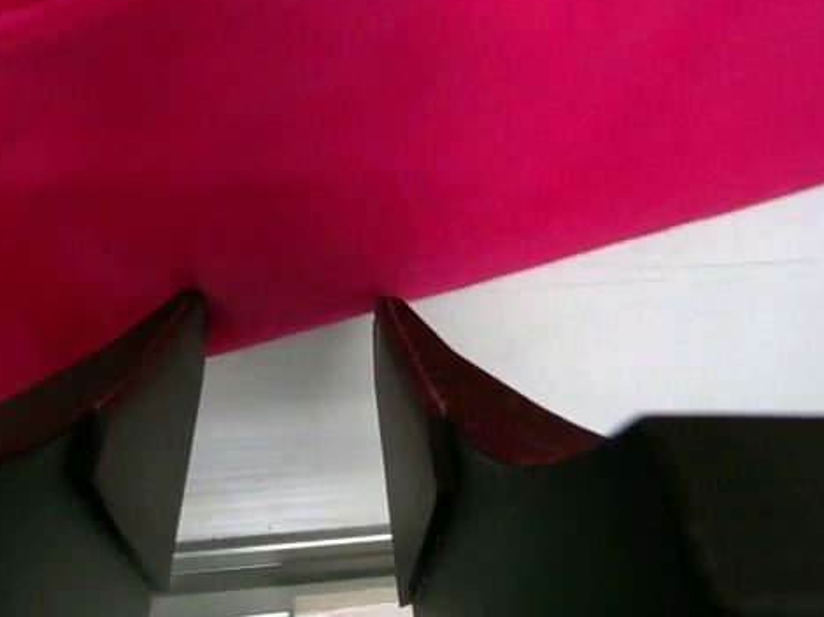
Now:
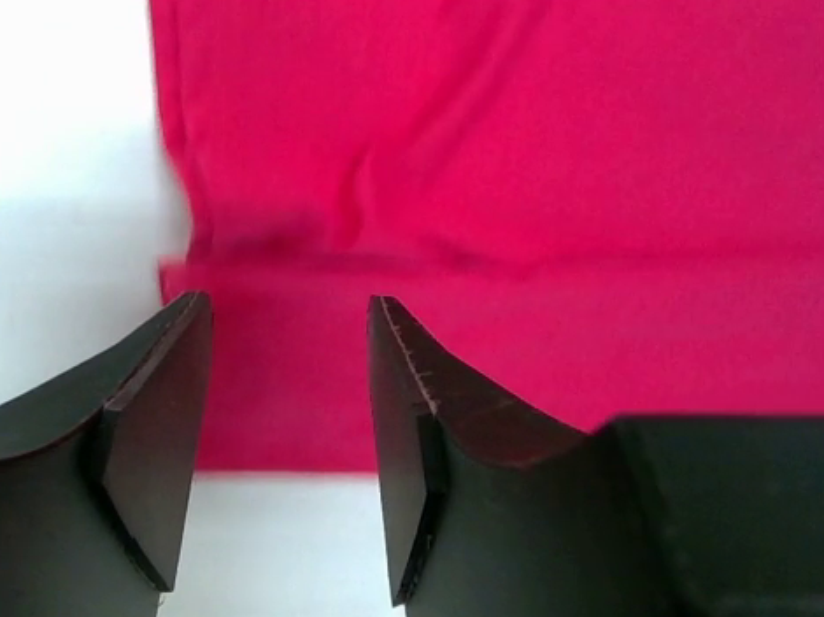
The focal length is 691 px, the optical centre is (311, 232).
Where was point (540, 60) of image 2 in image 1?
out of view
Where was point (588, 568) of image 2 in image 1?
on the gripper
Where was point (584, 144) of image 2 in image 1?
out of view
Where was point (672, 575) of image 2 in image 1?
on the gripper
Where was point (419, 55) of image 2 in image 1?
out of view
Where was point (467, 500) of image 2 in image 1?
on the gripper
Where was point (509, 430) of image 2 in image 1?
on the gripper
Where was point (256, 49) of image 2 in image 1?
out of view
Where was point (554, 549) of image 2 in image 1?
on the gripper
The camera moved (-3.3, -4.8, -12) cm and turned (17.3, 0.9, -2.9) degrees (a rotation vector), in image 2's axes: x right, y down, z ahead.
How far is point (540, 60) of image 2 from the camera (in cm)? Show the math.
Same point in image 1: out of view, so can't triangulate
Depth ~ 23.5 cm
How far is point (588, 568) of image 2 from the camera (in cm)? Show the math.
Same point in image 1: it moves with the camera, so can't triangulate
Depth ~ 3.7 cm
